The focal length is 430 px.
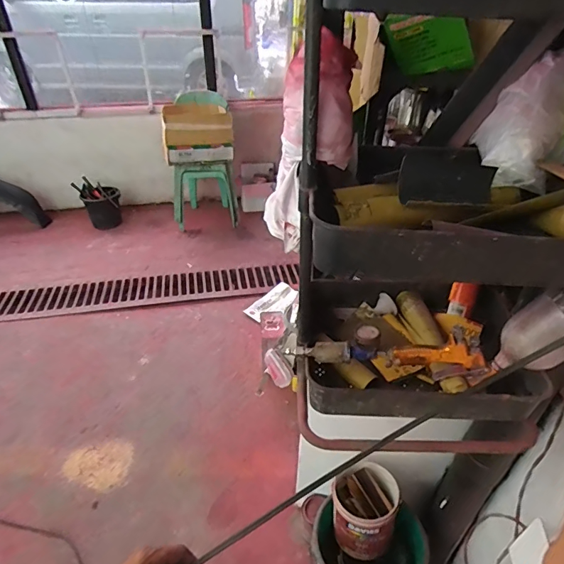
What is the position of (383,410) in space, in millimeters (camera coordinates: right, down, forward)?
(166, 212, 694)

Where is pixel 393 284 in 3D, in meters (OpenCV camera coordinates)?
(0.239, 0.005, 0.908)

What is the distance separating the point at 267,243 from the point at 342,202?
6.638 feet

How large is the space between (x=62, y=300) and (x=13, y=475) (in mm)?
910

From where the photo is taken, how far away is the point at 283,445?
1639 mm

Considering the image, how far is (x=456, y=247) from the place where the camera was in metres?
0.512

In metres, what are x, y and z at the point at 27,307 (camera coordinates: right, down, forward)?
(-1.327, 0.132, 2.225)

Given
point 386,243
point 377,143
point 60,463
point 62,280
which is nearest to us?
point 386,243

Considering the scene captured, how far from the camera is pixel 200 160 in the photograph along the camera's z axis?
2638 millimetres

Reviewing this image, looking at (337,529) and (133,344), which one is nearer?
(337,529)

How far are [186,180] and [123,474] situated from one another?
71.75 inches

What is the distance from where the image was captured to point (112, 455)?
5.288 ft

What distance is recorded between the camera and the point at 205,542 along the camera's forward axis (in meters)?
1.397

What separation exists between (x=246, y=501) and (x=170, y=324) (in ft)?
3.147

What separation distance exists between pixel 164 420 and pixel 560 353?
5.060 ft

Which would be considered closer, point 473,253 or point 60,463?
point 473,253

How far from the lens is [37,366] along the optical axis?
6.103 feet

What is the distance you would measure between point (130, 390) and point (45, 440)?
360 millimetres

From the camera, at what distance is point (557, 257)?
50.5 cm

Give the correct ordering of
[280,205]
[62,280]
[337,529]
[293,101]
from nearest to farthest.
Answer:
[293,101] < [280,205] < [337,529] < [62,280]

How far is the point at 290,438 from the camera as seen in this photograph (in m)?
1.659

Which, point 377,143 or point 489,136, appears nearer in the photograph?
point 489,136

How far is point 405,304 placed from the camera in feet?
2.834
